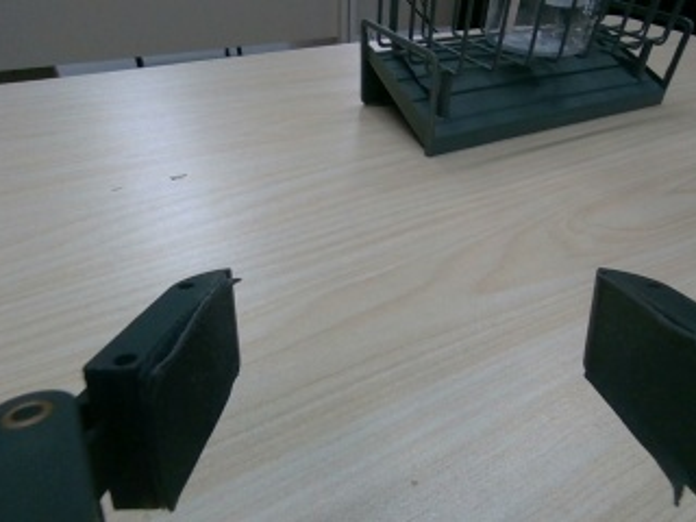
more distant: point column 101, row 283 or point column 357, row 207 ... point column 357, row 207
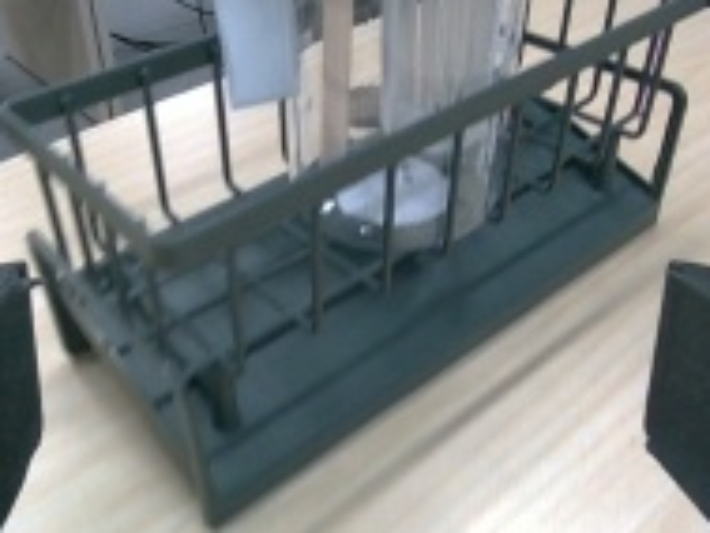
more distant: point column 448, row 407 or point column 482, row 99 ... point column 448, row 407
